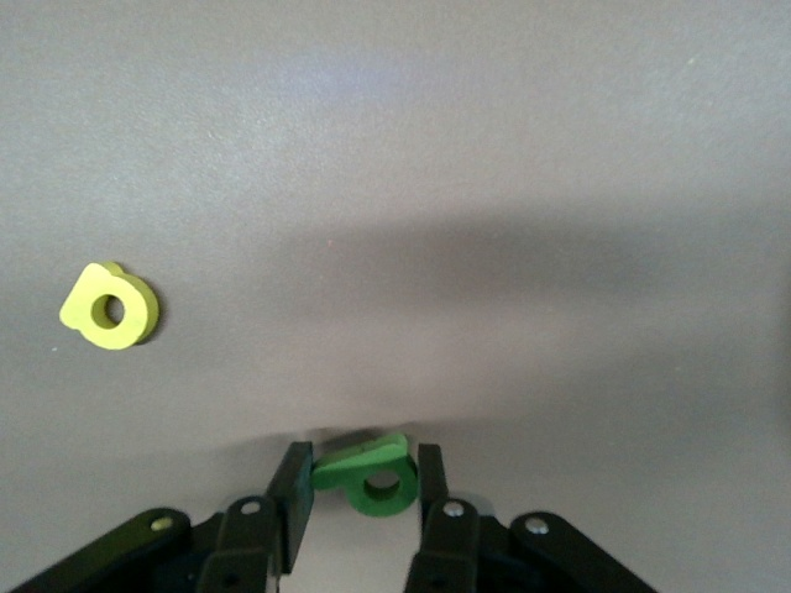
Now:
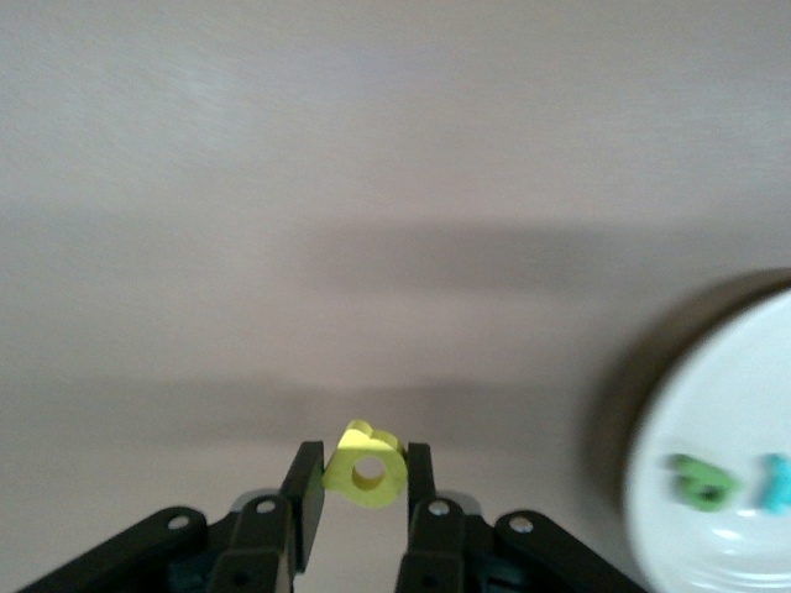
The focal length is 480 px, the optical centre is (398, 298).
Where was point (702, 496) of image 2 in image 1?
out of view
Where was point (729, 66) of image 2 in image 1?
out of view
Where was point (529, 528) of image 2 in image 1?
on the gripper
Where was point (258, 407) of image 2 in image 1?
[332, 352]
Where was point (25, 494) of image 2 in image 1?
[38, 521]
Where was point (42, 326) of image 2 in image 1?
[24, 279]
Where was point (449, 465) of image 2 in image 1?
[614, 400]
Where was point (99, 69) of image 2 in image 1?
out of view
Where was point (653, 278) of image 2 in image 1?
out of view
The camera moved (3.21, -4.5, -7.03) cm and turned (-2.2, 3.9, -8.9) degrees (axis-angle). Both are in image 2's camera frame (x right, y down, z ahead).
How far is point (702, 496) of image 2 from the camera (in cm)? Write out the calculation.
In image 1: out of view, so can't triangulate
Estimated depth ~ 24.3 cm
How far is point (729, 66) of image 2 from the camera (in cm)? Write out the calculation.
In image 1: out of view, so can't triangulate
Estimated depth ~ 20.1 cm
